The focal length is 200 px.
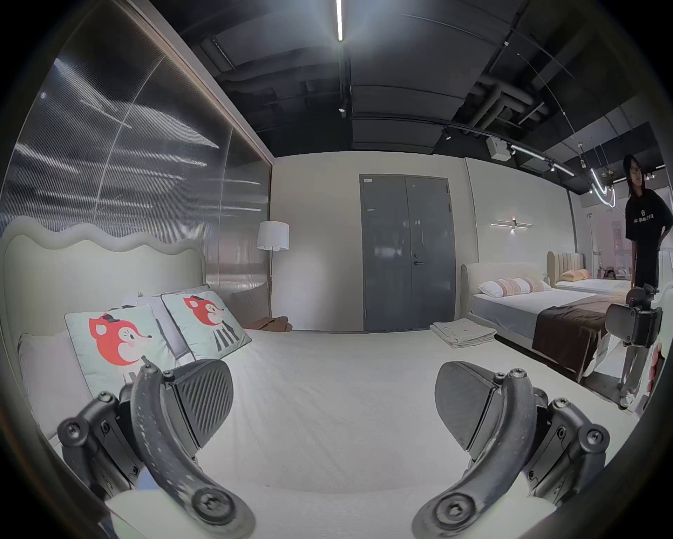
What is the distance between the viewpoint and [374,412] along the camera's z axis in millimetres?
485

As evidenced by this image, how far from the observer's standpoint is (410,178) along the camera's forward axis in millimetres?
2734

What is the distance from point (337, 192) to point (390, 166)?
937mm

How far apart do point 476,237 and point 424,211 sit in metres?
0.98

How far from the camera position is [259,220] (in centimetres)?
254.3

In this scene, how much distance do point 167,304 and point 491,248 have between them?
3.87 metres

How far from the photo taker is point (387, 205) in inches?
108.79

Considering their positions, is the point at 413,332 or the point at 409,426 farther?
the point at 413,332

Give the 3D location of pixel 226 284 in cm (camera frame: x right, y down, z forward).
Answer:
(-107.1, 15.0, 173.4)

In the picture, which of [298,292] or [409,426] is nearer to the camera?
[409,426]

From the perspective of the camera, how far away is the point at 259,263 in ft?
8.15

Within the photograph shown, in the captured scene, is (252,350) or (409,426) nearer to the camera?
(409,426)

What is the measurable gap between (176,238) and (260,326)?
40.66 inches

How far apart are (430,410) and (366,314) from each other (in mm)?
2354

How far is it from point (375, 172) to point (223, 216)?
2212 millimetres

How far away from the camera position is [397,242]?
2.76 metres

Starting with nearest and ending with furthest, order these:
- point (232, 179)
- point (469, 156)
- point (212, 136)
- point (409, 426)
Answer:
point (409, 426) < point (212, 136) < point (232, 179) < point (469, 156)

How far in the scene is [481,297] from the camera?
2238mm

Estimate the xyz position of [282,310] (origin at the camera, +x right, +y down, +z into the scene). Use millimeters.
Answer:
(-811, 604, 2841)

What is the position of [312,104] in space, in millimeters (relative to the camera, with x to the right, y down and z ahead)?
(-415, -2813, 2627)

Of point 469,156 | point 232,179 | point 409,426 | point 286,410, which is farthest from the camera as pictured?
point 469,156

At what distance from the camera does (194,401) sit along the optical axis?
6.5cm

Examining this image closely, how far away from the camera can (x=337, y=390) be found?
0.61m
